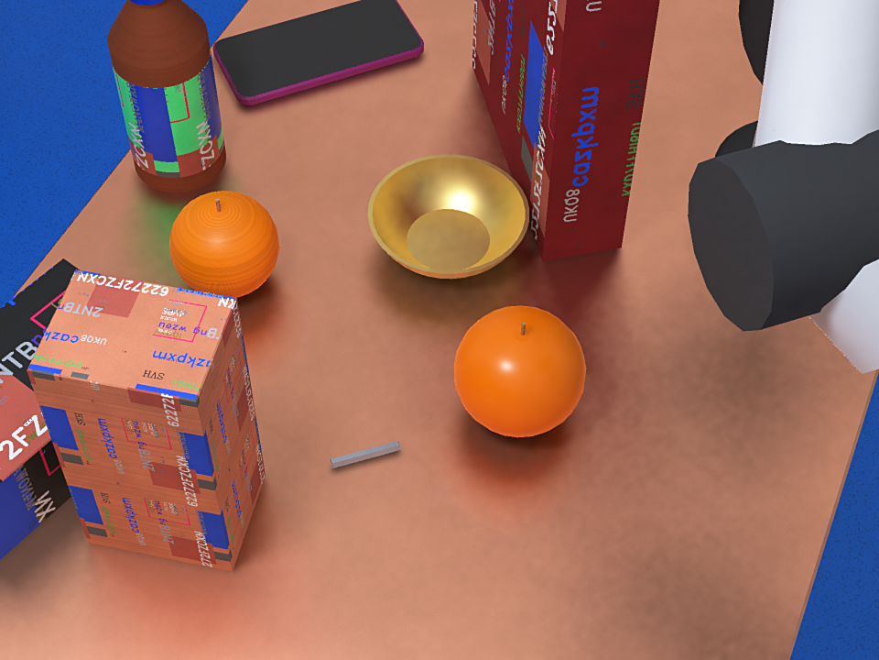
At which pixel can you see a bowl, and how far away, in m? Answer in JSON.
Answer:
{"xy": [449, 215], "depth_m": 1.028}

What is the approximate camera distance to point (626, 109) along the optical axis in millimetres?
910

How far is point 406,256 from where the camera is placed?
1.000 m

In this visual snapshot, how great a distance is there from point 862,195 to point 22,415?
18.87 inches

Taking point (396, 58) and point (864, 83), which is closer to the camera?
point (864, 83)

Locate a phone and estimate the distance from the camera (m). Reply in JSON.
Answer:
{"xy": [316, 49], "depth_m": 1.127}

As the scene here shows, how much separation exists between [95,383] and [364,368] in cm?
25.1

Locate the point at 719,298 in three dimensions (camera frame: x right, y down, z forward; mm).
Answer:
(140, -16, 738)

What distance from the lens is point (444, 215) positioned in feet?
3.372

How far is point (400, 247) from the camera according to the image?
1.004 m

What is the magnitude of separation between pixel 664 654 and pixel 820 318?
22.8cm

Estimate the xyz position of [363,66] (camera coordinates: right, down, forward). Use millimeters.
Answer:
(-57, -199, 1118)

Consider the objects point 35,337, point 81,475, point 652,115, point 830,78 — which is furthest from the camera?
point 652,115

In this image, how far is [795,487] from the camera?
2.945 ft

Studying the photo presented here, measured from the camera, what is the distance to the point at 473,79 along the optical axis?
1120 mm

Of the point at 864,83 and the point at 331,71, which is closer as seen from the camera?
the point at 864,83

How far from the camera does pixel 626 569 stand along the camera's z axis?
86.2cm

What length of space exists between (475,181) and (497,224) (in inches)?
1.40

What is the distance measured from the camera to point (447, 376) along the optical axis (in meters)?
0.948
